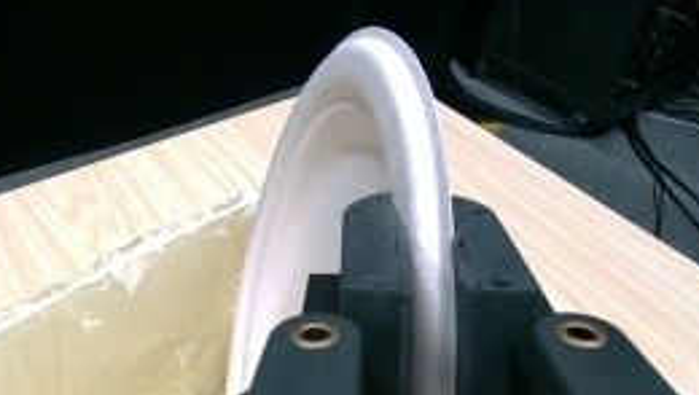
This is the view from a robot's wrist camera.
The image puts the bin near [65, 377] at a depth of 21.3 cm.
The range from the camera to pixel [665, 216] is 150.4 cm.
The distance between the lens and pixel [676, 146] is 176.7 cm.
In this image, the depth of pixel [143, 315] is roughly 22.5 cm.
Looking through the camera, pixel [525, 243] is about 45.1 cm away.
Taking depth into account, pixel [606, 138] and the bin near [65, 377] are 180.9 cm apart.
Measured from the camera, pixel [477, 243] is 8.7 cm away.
